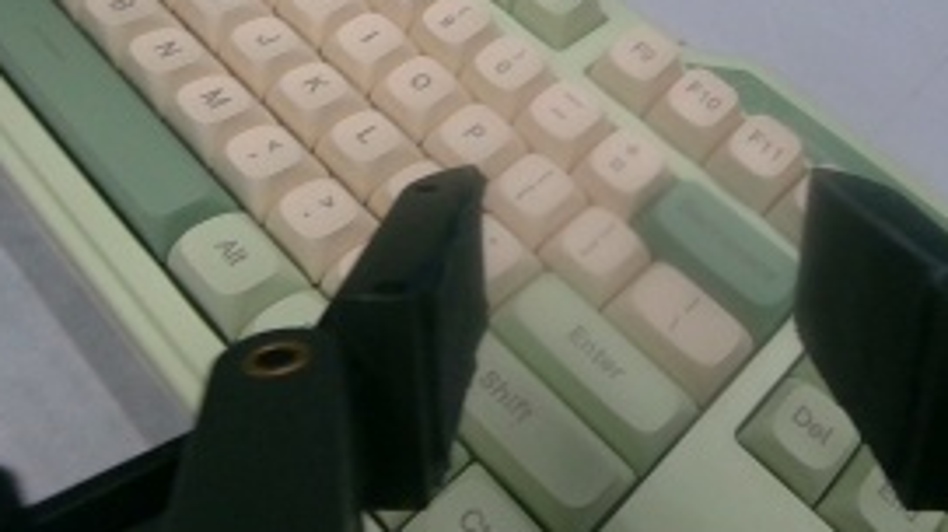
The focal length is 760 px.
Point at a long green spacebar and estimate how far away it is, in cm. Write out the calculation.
Position in the image: (166, 194)
Opposite edges: (29, 102), (92, 47)
Size in pixels = √((92 − 29)² + (102 − 47)²) = 84 px
Actual size ≈ 1.7 cm
Distance = focal length × actual size / size in pixels = 760 × 1.7 / 84 = 15.4 cm
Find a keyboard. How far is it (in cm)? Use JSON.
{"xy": [232, 22], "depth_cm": 18.1}
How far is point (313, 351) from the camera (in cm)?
7.1
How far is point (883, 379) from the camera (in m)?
0.08
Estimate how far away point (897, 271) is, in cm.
8.1
